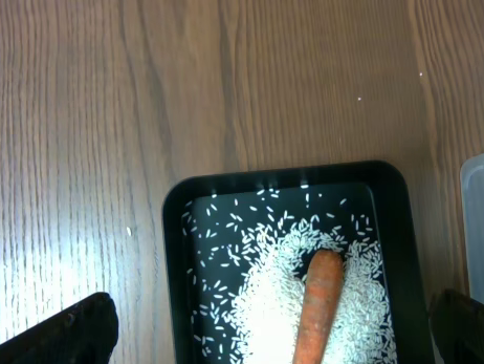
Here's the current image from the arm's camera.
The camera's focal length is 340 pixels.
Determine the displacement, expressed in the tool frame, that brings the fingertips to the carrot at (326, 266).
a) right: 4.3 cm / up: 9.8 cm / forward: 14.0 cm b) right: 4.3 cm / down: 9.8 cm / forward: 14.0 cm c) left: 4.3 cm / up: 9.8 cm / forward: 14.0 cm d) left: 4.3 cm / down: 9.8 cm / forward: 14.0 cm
b
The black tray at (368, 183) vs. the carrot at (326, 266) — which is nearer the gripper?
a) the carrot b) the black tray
a
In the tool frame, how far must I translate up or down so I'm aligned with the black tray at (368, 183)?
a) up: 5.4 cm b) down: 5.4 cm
b
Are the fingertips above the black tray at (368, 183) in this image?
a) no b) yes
a
